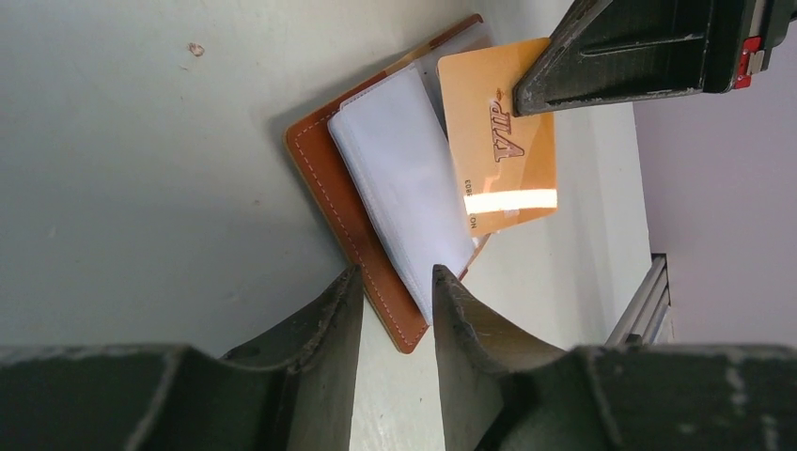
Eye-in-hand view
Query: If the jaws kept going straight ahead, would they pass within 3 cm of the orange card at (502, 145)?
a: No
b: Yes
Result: a
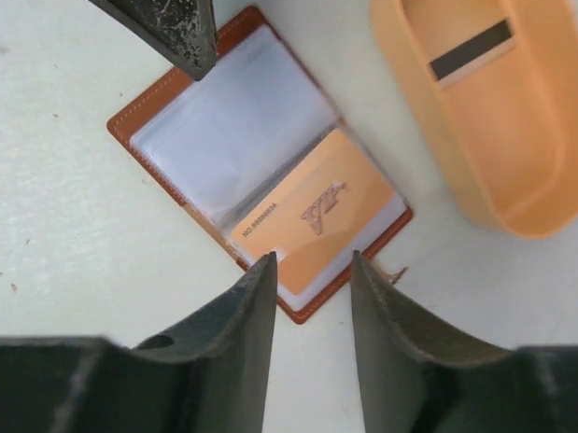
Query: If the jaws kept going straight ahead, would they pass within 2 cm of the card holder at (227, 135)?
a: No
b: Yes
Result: a
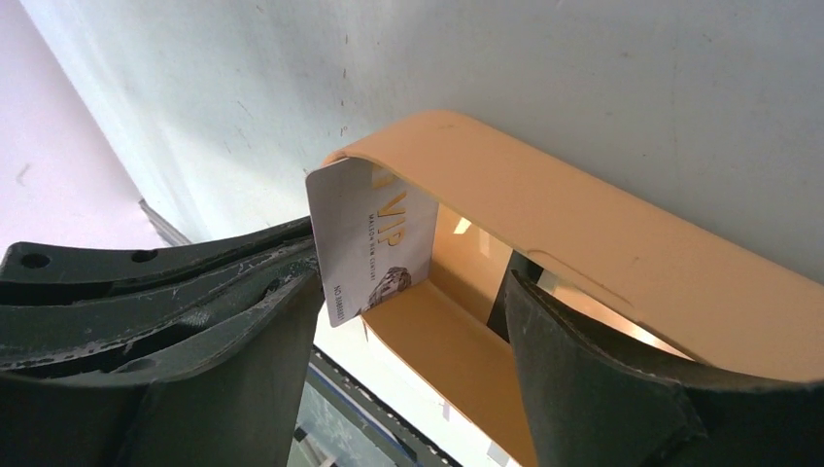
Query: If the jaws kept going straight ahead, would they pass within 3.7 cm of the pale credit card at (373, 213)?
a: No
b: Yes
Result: b
